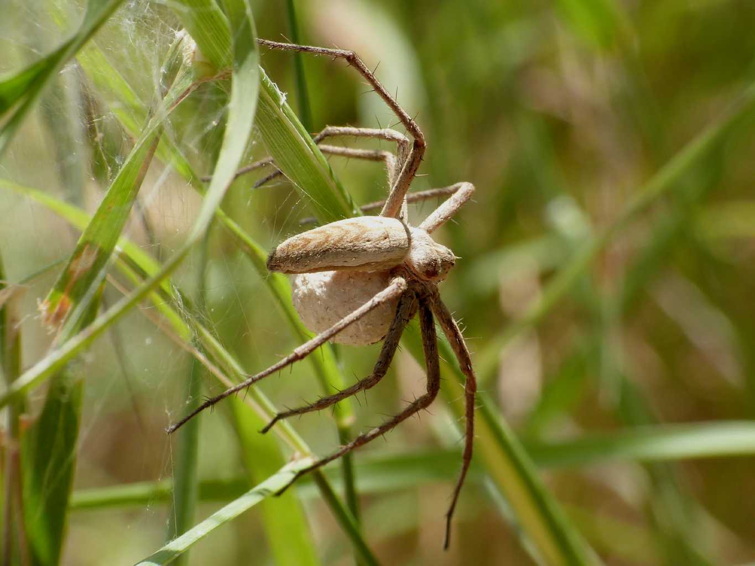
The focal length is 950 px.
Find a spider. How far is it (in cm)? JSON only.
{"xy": [372, 277], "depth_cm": 8.1}
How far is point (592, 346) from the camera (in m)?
0.109
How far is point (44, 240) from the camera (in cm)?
7.5
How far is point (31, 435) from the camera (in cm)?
6.4
